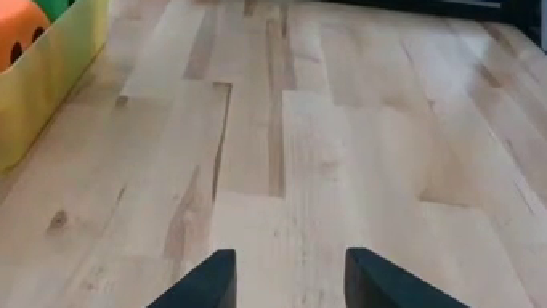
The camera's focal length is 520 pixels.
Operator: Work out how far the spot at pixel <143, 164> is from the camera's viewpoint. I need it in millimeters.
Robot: 330 mm
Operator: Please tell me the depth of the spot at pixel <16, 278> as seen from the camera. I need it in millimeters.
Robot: 238 mm
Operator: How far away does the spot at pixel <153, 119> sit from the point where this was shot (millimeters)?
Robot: 379 mm
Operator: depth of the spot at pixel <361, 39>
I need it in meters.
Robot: 0.583 m
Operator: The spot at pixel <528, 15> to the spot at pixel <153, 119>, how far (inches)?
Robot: 21.5 in
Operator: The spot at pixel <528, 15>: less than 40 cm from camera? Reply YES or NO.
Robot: NO
